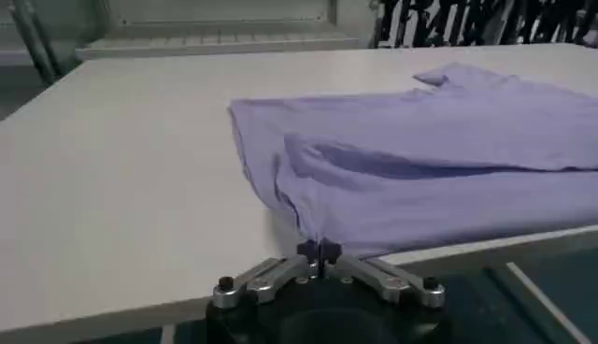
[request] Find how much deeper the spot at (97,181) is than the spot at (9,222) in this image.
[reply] 48 mm.
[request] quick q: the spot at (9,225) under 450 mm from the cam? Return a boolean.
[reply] True
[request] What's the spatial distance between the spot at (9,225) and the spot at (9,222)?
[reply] 4 mm.
